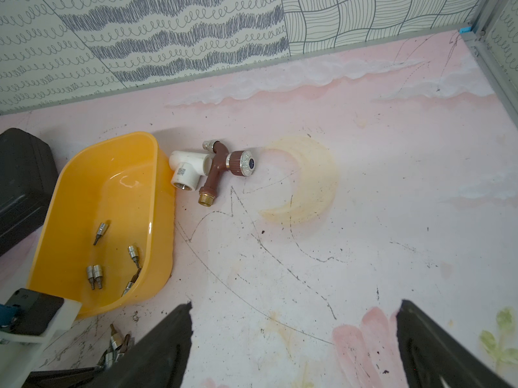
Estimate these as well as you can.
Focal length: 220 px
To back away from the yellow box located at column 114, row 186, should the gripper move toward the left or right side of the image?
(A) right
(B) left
A
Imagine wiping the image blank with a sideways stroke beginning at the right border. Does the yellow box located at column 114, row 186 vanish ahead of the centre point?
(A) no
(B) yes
A
